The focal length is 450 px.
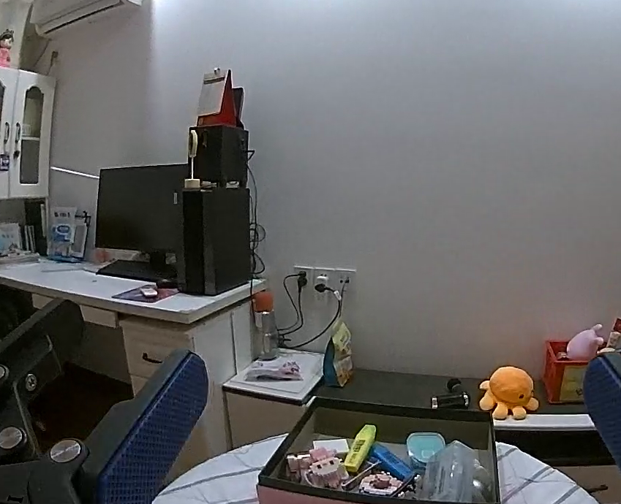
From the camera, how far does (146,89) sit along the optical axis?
6.411 feet

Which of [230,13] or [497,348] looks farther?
[230,13]

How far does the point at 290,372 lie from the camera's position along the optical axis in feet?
4.88

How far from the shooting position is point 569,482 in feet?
1.54

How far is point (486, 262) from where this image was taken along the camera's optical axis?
1.51 m

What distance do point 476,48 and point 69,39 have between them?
7.278ft

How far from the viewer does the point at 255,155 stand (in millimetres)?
1772

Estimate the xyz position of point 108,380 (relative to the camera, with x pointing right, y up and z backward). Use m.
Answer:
(-1.156, -0.720, -2.291)

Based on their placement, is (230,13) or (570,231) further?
(230,13)

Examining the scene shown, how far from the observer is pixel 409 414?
25.32 inches

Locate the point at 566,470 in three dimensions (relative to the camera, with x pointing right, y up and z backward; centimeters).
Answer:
(74.1, -68.6, -109.4)

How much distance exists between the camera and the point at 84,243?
2128mm

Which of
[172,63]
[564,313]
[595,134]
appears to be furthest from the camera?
[172,63]

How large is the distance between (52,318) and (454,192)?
1.53 meters

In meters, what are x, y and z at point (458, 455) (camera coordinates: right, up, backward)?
(0.159, -0.235, -0.457)

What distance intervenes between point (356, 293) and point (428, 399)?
48.4 centimetres

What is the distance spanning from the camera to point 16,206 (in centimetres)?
222.6

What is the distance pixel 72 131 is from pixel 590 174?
2.48 meters

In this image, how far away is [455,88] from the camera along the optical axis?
58.04 inches

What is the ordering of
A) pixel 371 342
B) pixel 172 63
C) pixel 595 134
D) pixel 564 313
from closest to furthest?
pixel 595 134, pixel 564 313, pixel 371 342, pixel 172 63

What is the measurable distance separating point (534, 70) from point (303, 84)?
34.38 inches

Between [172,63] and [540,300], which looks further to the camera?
[172,63]

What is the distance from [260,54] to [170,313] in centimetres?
108.7
